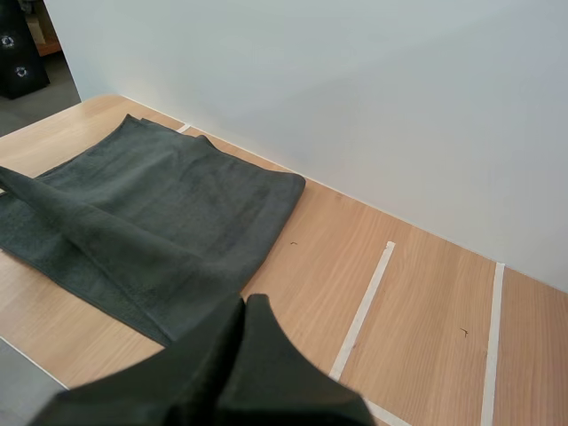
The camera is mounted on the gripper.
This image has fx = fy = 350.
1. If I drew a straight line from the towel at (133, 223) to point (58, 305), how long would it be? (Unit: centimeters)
About 14.3 centimeters apart.
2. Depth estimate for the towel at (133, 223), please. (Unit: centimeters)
Close to 49.2 centimeters.
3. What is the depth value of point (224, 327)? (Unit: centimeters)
About 8.6 centimeters from the camera.
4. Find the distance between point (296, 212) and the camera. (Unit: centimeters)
Roughly 55.4 centimeters.
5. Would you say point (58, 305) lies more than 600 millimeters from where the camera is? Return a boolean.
false
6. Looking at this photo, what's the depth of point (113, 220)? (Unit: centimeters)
About 48.6 centimeters from the camera.
